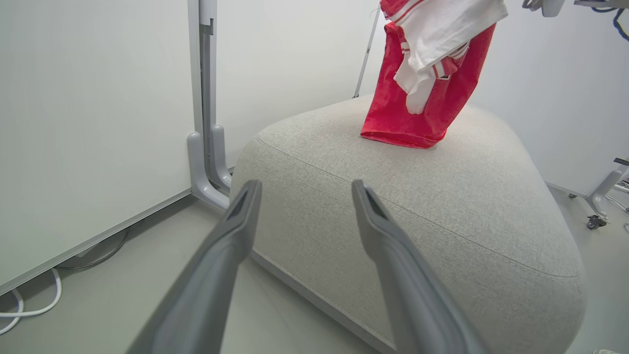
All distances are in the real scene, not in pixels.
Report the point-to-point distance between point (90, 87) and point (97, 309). 41.7 centimeters
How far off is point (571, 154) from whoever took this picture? 102.4 centimeters
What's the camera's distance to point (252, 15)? 61.7 centimeters
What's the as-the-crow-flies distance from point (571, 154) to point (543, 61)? 43.8 centimeters
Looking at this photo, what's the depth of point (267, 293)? 53.6 centimeters
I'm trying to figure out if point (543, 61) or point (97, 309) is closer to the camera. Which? point (97, 309)
